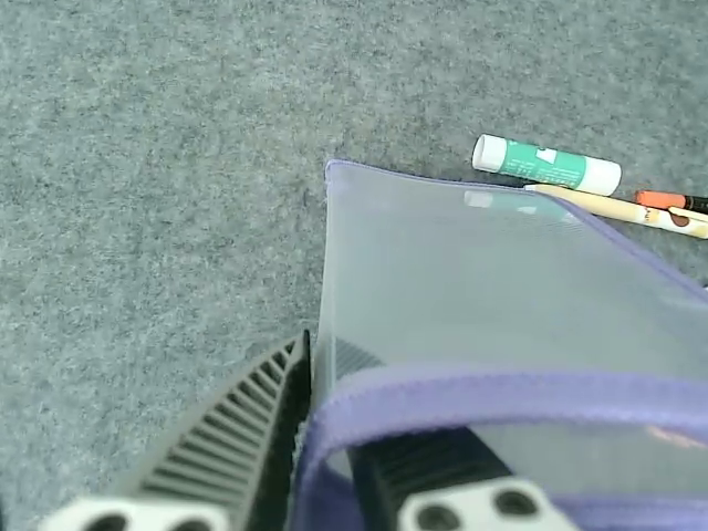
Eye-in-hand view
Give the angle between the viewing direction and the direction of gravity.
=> Approx. 14 degrees.
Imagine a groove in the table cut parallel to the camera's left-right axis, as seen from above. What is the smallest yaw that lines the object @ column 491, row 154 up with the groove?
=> Approx. 11 degrees.
